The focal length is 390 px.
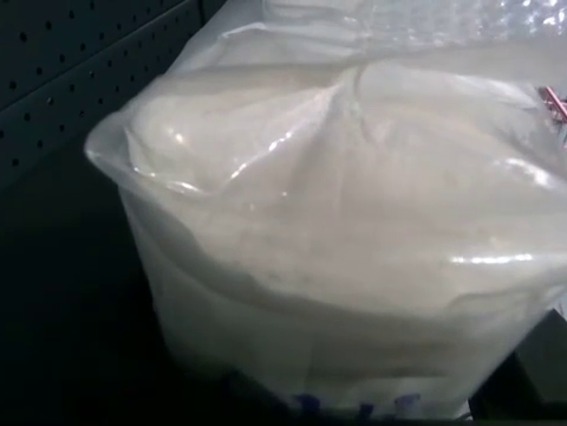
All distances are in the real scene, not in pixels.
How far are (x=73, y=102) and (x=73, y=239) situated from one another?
0.149m

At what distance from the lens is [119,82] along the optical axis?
0.402 m

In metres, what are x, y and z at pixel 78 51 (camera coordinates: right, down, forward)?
(-0.185, -0.146, 0.352)

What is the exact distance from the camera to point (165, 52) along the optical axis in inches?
18.11

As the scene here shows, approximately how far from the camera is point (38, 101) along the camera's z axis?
1.058 ft

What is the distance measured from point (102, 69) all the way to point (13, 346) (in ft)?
0.884

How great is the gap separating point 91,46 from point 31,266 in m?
0.219

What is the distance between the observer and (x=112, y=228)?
0.284m

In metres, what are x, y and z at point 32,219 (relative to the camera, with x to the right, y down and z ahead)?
(-0.185, 0.005, 0.286)

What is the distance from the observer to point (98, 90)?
38.0cm

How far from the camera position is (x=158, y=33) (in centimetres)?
44.6

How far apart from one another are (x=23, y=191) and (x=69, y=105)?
9.2 cm

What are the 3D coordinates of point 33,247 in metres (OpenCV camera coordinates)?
(-0.173, 0.024, 0.268)

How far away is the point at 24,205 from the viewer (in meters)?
0.296

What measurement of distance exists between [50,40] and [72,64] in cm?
2.7

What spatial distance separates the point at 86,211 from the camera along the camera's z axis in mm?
296

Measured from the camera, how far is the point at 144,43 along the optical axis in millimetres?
426

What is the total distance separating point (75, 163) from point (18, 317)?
0.484 feet
